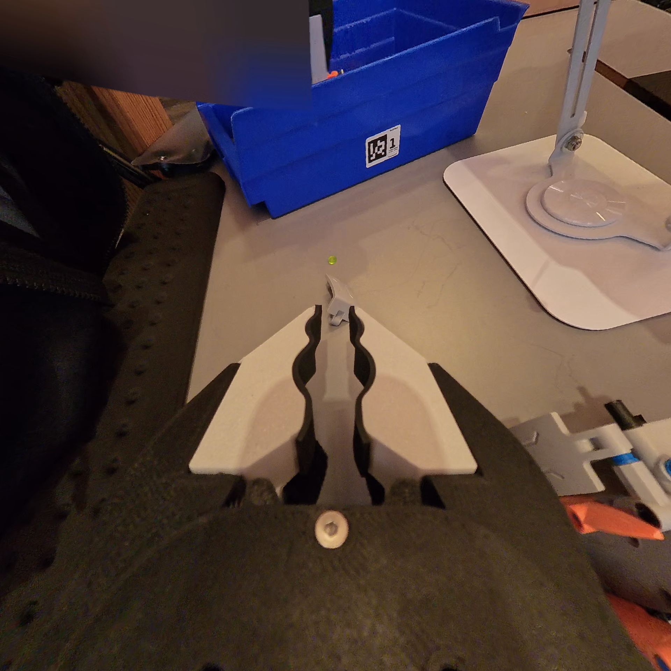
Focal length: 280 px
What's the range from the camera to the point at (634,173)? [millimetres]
263 millimetres.
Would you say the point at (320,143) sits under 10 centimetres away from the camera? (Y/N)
N.
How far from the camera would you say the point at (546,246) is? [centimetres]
23.5 centimetres.
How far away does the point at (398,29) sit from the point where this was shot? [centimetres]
37.3 centimetres.
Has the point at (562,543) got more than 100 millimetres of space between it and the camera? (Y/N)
N.
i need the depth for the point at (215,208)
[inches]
12.4 inches.
